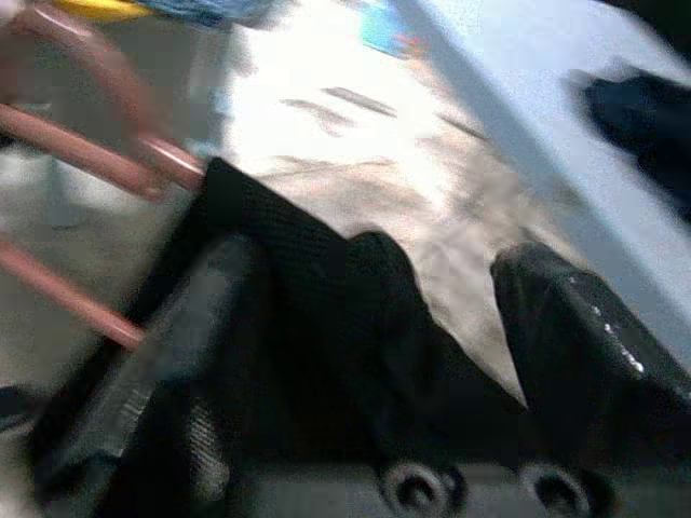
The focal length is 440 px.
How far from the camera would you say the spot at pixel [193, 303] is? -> 0.07 meters
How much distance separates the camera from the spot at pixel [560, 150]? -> 0.41 meters
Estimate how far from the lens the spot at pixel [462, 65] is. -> 0.43 meters
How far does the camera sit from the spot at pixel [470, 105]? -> 0.43 meters
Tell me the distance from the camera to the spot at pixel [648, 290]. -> 0.36 meters
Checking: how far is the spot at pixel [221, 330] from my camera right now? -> 0.06 meters
